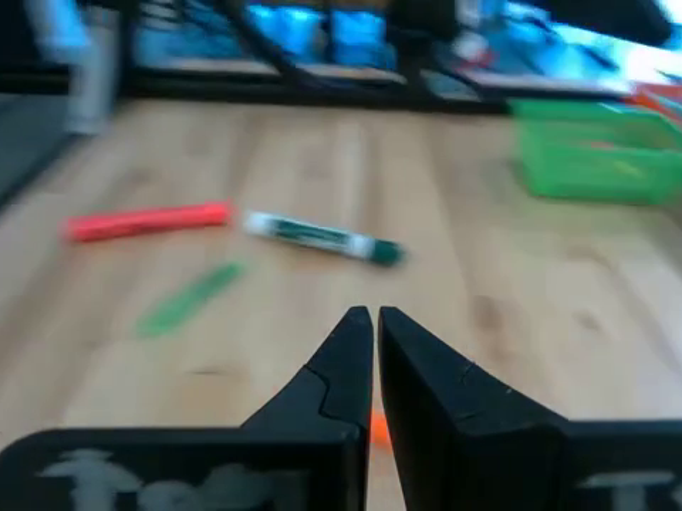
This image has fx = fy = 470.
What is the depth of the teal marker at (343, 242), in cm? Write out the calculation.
Actual size ≈ 12.4 cm
Endpoints: (245, 219), (403, 257)
Size in the image = √((403 - 245)² + (257 - 219)²) = 163 px
Depth = focal length · actual size / size in the image = 470 · 12.4 / 163 = 35.8 cm
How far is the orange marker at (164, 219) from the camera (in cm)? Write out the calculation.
Actual size ≈ 12.0 cm
Endpoints: (65, 231), (230, 212)
Size in the image = √((230 - 65)² + (231 - 212)²) = 166 px
Depth = focal length · actual size / size in the image = 470 · 12.0 / 166 = 34.0 cm
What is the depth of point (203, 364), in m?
0.27
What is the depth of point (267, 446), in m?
0.03
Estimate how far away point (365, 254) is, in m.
0.34
